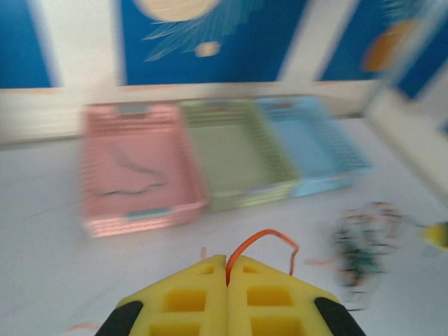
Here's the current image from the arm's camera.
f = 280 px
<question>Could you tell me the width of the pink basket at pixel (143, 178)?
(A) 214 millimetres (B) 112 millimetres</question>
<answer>(A) 214 millimetres</answer>
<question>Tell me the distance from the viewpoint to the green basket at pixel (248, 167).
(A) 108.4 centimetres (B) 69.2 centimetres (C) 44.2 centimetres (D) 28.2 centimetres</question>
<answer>(B) 69.2 centimetres</answer>
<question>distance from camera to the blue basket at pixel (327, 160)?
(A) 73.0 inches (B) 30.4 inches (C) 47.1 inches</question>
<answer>(B) 30.4 inches</answer>
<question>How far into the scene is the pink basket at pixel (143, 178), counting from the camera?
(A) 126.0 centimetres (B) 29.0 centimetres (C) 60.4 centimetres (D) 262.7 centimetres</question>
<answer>(C) 60.4 centimetres</answer>
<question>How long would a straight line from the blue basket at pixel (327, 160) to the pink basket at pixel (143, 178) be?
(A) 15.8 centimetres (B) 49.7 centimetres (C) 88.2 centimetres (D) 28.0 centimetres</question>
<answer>(B) 49.7 centimetres</answer>
